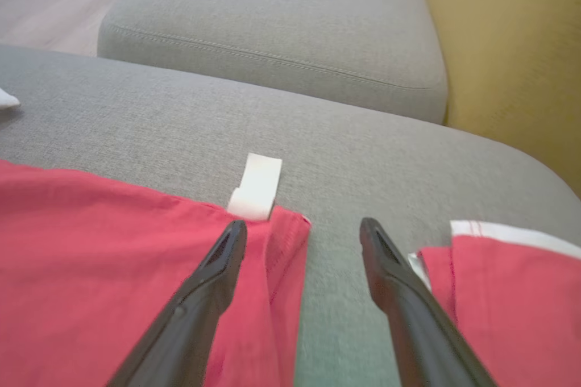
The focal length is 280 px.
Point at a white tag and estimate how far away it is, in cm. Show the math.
Position in the image: (253, 195)
Edges: (241, 181), (276, 193)
Apparent size = sqrt((276 - 241)^2 + (193 - 181)^2) = 37 px
Actual size: about 2.6 cm
Distance from the camera = focal length * actual size / apparent size = 280 * 2.6 / 37 = 19.7 cm
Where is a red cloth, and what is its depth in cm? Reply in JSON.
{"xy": [71, 248], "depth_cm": 14.4}
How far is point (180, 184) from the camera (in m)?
0.185
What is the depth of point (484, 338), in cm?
13.4
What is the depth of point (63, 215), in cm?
15.4
